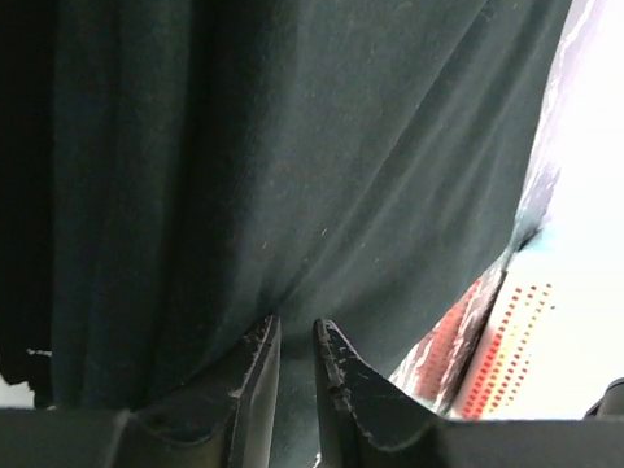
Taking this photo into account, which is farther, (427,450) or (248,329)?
(248,329)

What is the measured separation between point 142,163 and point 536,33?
0.678 feet

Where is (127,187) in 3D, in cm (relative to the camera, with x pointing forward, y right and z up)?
(9.1, -3.3, 0.8)

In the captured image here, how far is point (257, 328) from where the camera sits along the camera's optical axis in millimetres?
131

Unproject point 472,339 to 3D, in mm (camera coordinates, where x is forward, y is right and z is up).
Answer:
(590, 188, -123)

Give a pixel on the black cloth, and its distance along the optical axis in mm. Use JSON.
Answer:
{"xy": [309, 118], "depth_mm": 120}

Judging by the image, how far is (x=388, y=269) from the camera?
7.97 inches

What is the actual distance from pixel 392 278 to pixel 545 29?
0.138m

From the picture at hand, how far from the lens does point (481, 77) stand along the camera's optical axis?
0.672ft

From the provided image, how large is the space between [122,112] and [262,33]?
30 mm

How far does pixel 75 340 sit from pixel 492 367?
0.604 m

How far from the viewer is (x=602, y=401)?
0.438 metres

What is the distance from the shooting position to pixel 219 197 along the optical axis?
10.5 centimetres

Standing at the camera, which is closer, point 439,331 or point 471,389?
point 439,331

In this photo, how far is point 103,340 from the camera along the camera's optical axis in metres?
0.099

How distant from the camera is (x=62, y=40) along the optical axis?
0.253 feet

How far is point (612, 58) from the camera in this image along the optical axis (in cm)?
63.1

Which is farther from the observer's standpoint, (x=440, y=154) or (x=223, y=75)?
(x=440, y=154)
